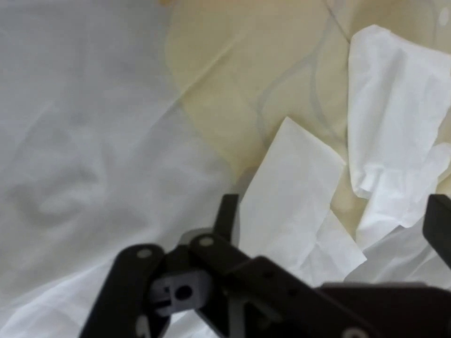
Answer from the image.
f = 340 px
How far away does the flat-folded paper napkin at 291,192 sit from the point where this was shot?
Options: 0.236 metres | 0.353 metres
0.236 metres
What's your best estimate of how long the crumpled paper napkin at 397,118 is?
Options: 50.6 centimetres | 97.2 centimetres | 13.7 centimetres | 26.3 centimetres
13.7 centimetres
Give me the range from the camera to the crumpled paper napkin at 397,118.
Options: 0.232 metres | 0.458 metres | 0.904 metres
0.232 metres
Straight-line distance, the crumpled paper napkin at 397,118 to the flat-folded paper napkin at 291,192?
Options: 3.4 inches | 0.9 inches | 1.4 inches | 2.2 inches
3.4 inches
